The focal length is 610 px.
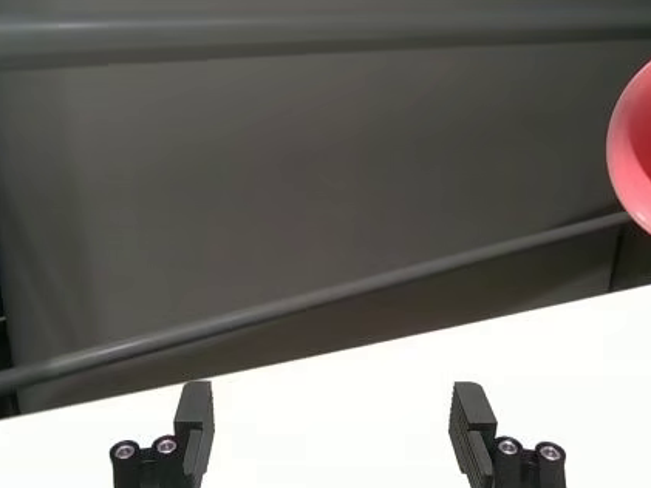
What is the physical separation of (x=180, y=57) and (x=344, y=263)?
56.6 centimetres

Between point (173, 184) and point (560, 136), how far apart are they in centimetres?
82.1

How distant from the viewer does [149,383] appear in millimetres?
982

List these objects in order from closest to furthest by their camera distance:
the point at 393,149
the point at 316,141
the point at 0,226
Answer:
the point at 0,226, the point at 316,141, the point at 393,149

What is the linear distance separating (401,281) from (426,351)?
402 millimetres

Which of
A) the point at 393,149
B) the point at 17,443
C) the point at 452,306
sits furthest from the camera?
the point at 452,306

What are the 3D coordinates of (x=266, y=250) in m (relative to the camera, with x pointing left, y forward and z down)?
(0.097, 0.985, 0.011)

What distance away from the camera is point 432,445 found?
40.5 centimetres

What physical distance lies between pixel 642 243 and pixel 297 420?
51.70 inches

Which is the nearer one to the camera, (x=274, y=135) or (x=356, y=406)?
(x=356, y=406)

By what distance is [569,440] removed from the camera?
415mm

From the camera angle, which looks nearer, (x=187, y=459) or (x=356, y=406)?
(x=187, y=459)

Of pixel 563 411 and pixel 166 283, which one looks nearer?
pixel 563 411

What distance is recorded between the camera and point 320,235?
1034 millimetres

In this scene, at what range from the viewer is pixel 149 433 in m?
0.403

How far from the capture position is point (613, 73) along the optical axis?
4.195 feet

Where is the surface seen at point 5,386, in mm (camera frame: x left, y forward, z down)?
(342, 632, 153)

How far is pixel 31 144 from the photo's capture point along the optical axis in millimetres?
754

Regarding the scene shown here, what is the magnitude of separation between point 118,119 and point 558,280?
1.117 metres

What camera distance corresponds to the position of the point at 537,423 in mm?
429

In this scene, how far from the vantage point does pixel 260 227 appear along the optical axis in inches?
37.91

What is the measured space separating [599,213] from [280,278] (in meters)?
0.831

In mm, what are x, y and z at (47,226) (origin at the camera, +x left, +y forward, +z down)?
(374, 796, -24)
